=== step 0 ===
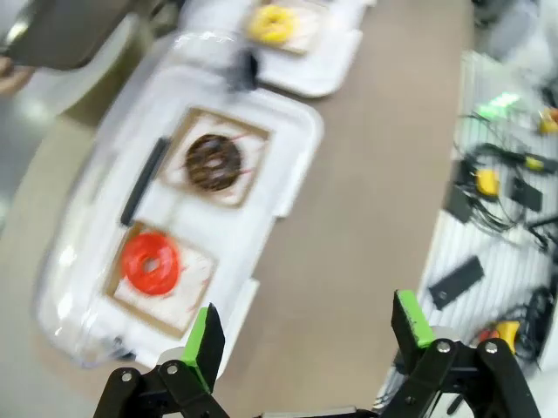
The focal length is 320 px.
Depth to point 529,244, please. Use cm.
Approximately 65.2 centimeters
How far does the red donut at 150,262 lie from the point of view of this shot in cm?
Approximately 42.9 centimeters
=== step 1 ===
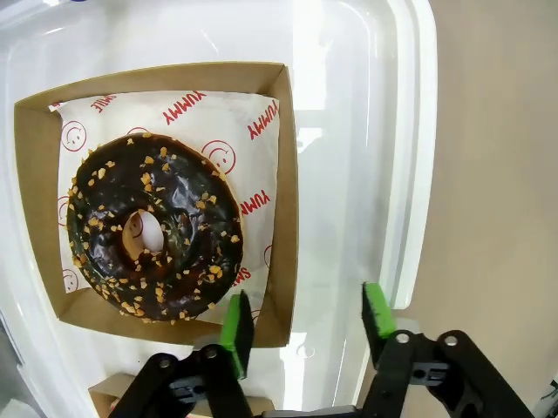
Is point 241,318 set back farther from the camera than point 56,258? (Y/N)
N
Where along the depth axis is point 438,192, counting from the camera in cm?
Approximately 16.1 centimeters
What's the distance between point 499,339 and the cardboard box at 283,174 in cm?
Approximately 21.4 centimeters
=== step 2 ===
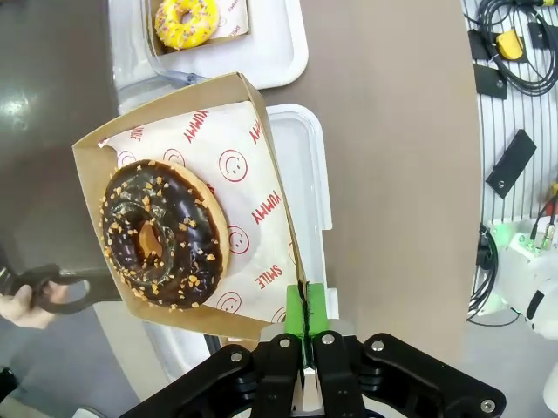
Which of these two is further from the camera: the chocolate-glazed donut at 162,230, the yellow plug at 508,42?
The yellow plug
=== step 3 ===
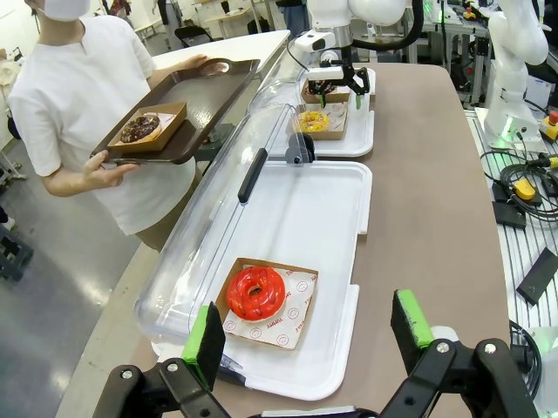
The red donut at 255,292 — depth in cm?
Approximately 47.7 centimeters
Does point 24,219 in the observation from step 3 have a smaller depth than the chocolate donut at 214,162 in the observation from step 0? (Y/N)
N
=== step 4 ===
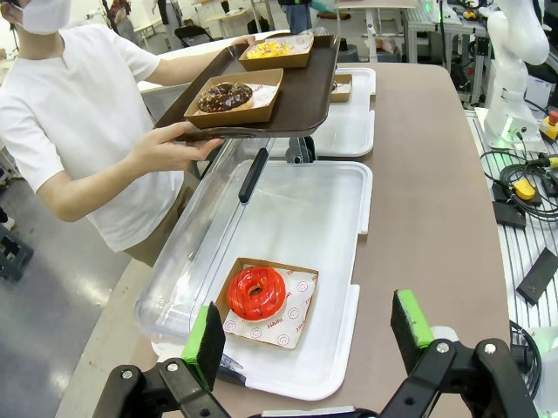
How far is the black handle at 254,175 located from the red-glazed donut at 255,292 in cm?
Approximately 18.7 centimeters
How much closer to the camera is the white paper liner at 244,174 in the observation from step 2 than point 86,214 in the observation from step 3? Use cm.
211.5 centimeters
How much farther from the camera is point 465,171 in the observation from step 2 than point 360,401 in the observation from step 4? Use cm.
6.3 centimeters
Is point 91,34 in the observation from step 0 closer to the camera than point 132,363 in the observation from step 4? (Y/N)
Y
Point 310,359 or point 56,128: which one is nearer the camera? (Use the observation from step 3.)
Point 310,359
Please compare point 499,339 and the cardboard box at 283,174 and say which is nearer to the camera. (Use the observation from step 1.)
The cardboard box at 283,174
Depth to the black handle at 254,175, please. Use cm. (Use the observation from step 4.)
Approximately 39.9 centimeters
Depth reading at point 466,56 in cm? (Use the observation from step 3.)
Approximately 216.5 centimeters
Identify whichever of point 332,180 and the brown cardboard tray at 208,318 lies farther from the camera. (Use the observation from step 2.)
Point 332,180
